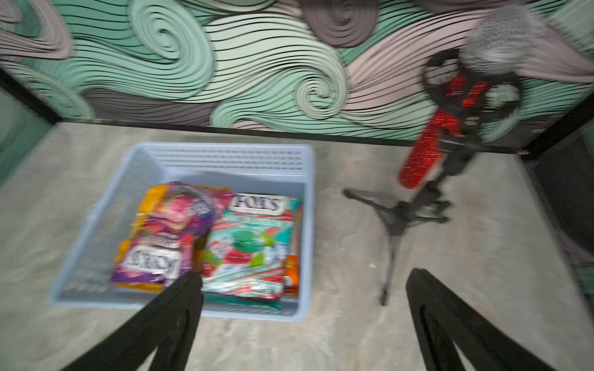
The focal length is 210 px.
The camera sees pixel [243, 252] at a depth of 32cm.
The z-distance from the camera to pixel [265, 276] is 31cm.
The depth at pixel [428, 320] is 8cm.
As the crow flies, pixel [62, 188] to pixel [243, 252] is 49cm.
The estimated distance from pixel [428, 320] to pixel [381, 183] is 40cm.
